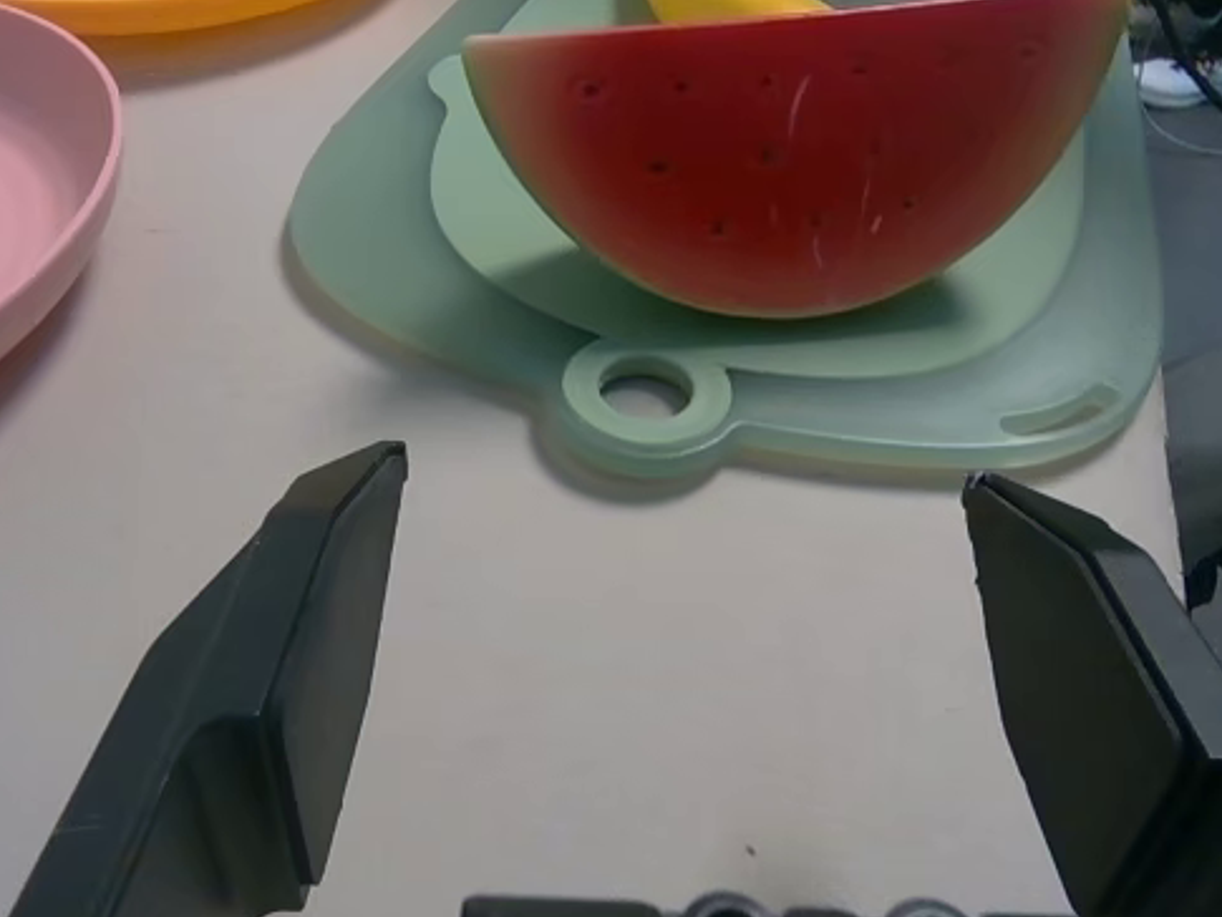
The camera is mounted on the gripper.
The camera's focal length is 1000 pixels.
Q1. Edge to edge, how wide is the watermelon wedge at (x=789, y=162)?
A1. 58 mm

